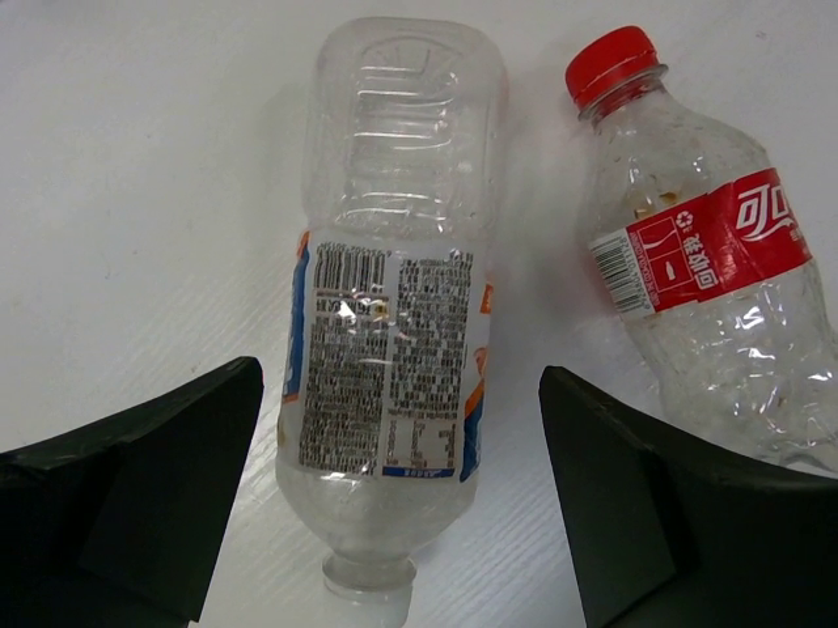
To hold on to the red cap at (x=623, y=52) with a single half-width crop, which side should I cut away, left or right? left
If the red cap at (x=623, y=52) were pushed sideways toward the image's nearest edge, would it go left or right? right
